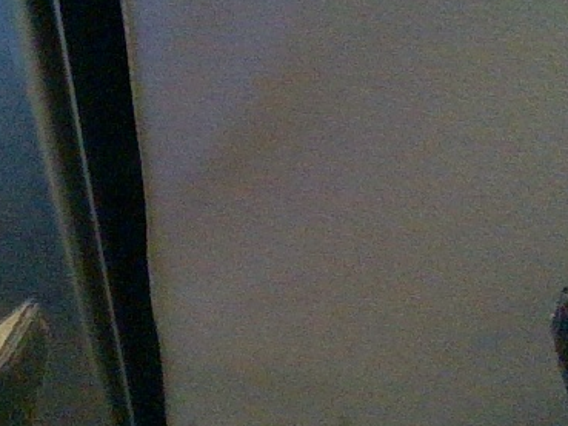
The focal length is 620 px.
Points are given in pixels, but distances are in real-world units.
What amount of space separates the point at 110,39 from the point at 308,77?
0.10 metres

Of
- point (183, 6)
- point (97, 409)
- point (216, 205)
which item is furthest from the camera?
point (97, 409)

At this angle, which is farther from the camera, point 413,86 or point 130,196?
point 130,196

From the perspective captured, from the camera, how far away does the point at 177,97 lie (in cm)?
28.4

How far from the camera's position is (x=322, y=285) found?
34.3 cm

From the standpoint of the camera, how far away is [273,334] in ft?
1.20

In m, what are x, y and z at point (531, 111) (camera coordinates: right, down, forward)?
(0.111, -0.046, 0.281)

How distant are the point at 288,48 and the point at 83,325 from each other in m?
0.19

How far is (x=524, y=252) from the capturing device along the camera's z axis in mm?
327

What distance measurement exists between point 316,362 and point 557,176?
17.2 cm

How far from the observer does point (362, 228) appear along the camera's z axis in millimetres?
320

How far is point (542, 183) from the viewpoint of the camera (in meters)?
0.30

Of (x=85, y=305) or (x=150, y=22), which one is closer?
(x=150, y=22)

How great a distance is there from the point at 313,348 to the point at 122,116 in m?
0.17

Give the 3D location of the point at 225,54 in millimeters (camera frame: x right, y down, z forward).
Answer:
(-26, -71, 269)

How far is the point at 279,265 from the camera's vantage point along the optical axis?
0.34 metres

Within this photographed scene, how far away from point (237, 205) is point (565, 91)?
16.1 centimetres

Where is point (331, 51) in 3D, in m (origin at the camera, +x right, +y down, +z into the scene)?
(0.021, -0.071, 0.266)

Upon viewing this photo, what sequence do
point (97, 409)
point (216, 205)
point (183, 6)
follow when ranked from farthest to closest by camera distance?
point (97, 409)
point (216, 205)
point (183, 6)

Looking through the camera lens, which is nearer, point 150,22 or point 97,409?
point 150,22

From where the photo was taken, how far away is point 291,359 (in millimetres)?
376

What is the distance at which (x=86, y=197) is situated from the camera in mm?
312

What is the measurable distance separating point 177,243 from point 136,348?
0.10 m
